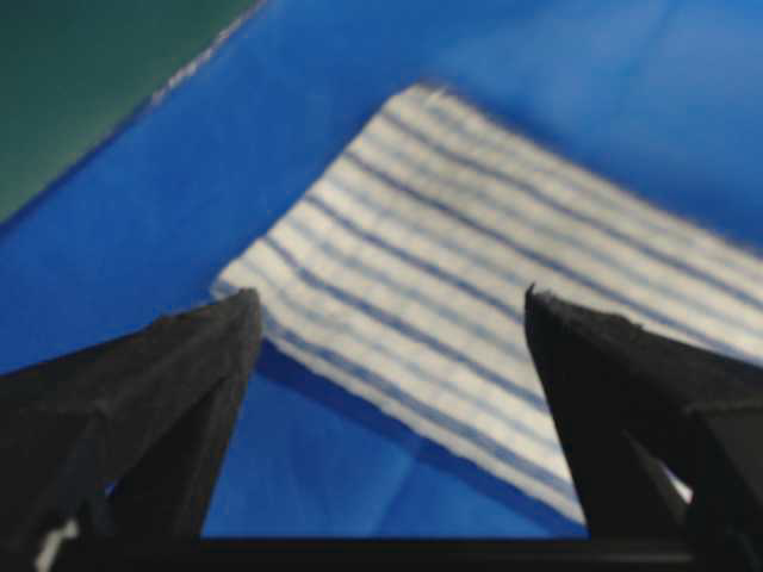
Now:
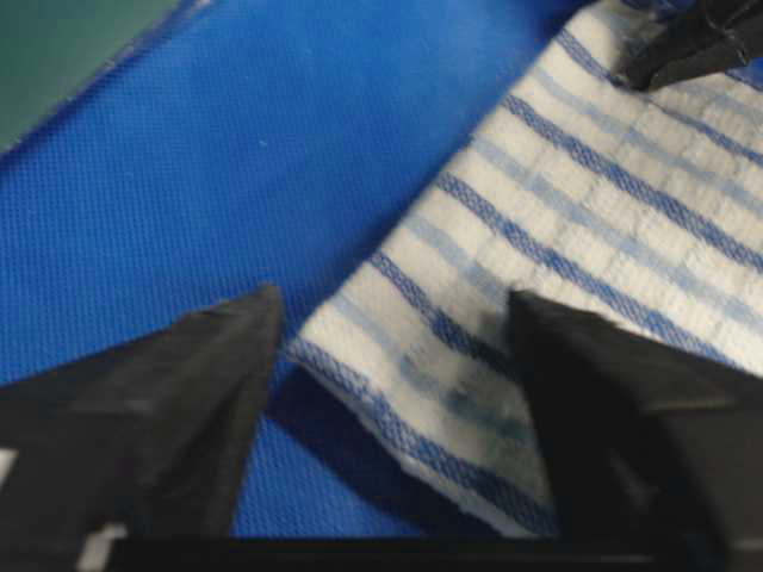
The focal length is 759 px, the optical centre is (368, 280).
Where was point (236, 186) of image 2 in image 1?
[180, 205]
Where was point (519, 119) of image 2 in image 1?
[352, 163]
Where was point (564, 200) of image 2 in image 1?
[378, 206]
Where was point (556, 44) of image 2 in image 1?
[377, 117]
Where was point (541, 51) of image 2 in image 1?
[367, 122]
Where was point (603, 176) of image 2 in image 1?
[402, 192]
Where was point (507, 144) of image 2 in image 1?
[345, 176]
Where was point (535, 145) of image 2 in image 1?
[362, 177]
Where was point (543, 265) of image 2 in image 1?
[365, 242]
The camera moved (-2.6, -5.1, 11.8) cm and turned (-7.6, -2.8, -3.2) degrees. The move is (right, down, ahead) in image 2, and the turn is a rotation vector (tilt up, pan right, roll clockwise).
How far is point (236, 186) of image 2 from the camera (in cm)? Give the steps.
Same point in image 1: (180, 205)
Lens distortion: small
Without the rotation = (180, 205) rotated by (7.6, 2.8, 3.2) degrees = (222, 93)
Disparity in y = 93 - 186 = -93 px
Pixels from centre = 93 - 280 = -187 px
Depth = (focal length * move down - pixels from centre * move ahead) / disparity = (759 * (-5.1) - (-187) * 11.8) / (-93) = (-3870.9 - (-2206.6)) / (-93) = -1664.3 / (-93) = 17.9 cm
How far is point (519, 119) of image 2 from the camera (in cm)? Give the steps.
Same point in image 1: (352, 163)
Lens distortion: small
Without the rotation = (352, 163) rotated by (7.6, 2.8, 3.2) degrees = (399, 57)
Disparity in x = 399 - 519 = -120 px
Pixels from centre = 399 - 368 = 31 px
Depth = (focal length * move right - pixels from centre * move ahead) / disparity = (759 * (-2.6) - 31 * 11.8) / (-120) = (-1973.4 - 365.8) / (-120) = -2339.2 / (-120) = 19.5 cm
